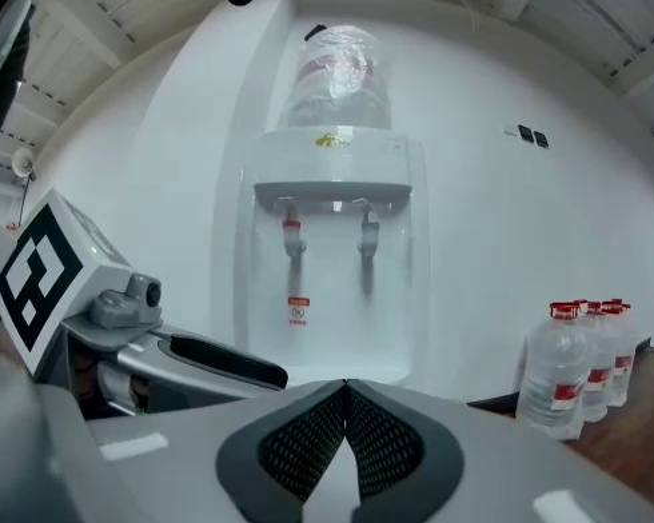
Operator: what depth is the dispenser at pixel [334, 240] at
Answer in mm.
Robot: approximately 318 millimeters
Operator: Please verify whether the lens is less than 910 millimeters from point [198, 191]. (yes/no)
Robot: yes
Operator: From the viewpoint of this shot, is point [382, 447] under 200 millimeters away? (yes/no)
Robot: yes
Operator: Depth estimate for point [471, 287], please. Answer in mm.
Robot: approximately 617 millimeters
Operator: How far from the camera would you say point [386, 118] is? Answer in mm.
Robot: approximately 396 millimeters
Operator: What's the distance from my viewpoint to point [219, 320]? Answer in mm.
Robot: approximately 501 millimeters
